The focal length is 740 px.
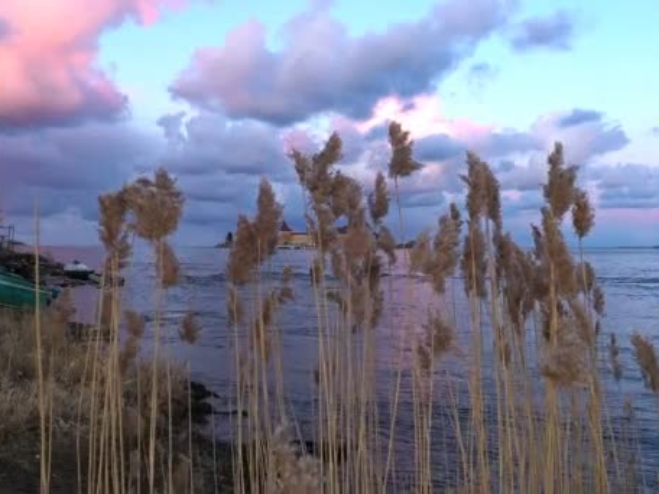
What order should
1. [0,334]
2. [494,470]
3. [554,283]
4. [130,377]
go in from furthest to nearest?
[0,334], [130,377], [494,470], [554,283]

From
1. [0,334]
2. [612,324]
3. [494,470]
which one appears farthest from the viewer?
[612,324]

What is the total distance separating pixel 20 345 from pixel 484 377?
19.0 feet

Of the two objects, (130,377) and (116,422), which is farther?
(130,377)

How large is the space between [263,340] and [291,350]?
12.7m

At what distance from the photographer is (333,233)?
11.4ft

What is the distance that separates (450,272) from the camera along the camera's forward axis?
306cm

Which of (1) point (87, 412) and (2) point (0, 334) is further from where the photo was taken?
(2) point (0, 334)

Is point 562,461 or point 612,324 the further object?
point 612,324

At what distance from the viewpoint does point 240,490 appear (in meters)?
3.65

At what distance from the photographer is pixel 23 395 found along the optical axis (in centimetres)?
693

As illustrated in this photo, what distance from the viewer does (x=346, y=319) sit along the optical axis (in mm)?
3964

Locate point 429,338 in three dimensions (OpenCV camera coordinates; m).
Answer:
(0.47, 0.43, 3.40)

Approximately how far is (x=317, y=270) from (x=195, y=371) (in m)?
11.2

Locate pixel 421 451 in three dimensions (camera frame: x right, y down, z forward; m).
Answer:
(0.45, 1.01, 3.62)

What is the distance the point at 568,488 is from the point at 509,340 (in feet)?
2.84

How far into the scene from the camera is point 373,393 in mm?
4182

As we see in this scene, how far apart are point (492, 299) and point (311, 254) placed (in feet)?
3.21

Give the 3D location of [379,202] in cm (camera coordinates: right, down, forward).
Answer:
(24, -21, 349)

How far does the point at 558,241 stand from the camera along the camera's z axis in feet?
8.80

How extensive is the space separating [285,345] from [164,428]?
916 centimetres

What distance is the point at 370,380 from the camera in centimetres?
390

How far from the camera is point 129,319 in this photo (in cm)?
338
